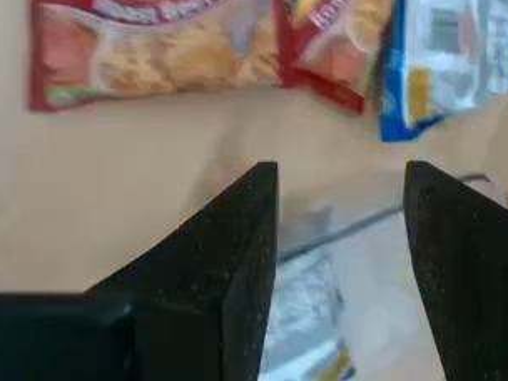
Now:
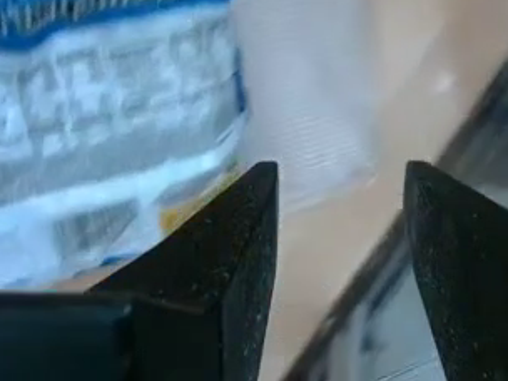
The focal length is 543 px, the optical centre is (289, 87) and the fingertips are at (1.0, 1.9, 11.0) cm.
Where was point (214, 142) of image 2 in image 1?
[332, 331]
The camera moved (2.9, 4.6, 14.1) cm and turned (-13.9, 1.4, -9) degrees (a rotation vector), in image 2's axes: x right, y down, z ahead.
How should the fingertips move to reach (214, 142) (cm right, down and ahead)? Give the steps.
Same point in image 1: (332, 331)
Lens distortion: small
With the camera's turn undone = (332, 331) rotated by (13.9, -1.4, 9) degrees = (290, 188)
Parallax in x = 290 - 214 = 76 px
Pixels from centre = 290 - 289 = 1 px
Depth = (focal length * move right - pixels from centre * move ahead) / parallax = (543 * 2.9 - 1 * 14.1) / 76 = (1574.7 - 14.1) / 76 = 1560.6 / 76 = 20.5 cm
Right of the camera = (x - centre x) * depth / focal length = (214 - 289) * 20.5 / 543 = -2.8 cm
Down from the camera = (y - centre y) * depth / focal length = (142 - 87) * 20.5 / 543 = 2.1 cm
From the fingertips = (right, down, depth) - fingertips = (-2.8, 2.1, 20.5) - (1.0, 1.9, 11.0) = (-3.8, 0.2, 9.5) cm
Between the fingers? no
